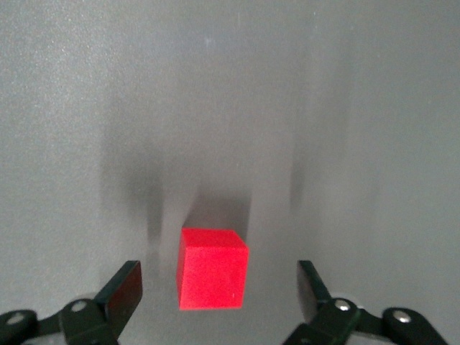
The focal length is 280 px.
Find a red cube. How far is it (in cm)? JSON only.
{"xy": [213, 255], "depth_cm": 14.2}
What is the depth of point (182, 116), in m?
0.169
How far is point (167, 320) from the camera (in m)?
0.178
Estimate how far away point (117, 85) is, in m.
0.158
